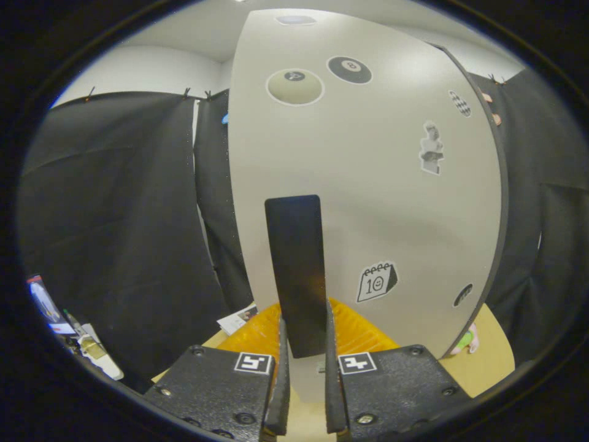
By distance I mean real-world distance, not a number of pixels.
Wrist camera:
**Determine the distance from pixel (237, 263) to pixel (199, 189). Answer in a sentence.**
The vector from pixel (237, 263) to pixel (199, 189) has a length of 43.5 cm.

**How far does the camera sit from pixel (225, 172)? Answer in a sentence.**
The camera depth at pixel (225, 172) is 81.5 cm.

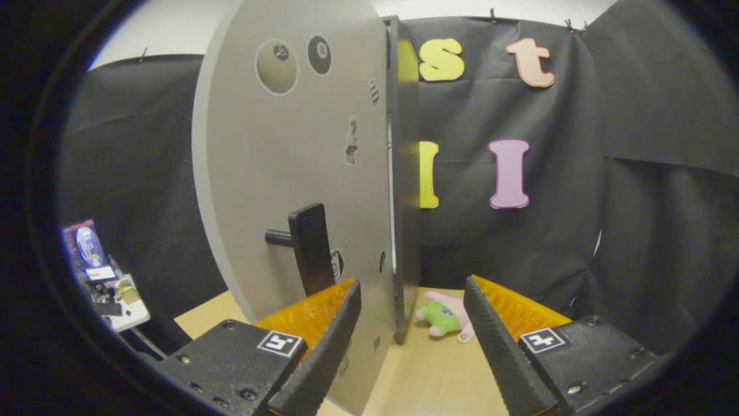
**Determine the distance from pixel (460, 353) to pixel (496, 84). Answer in a sentence.**
The vector from pixel (460, 353) to pixel (496, 84) has a length of 111.4 cm.

**How far does the camera sit from pixel (556, 305)? Answer in a sentence.**
The camera depth at pixel (556, 305) is 76.4 cm.

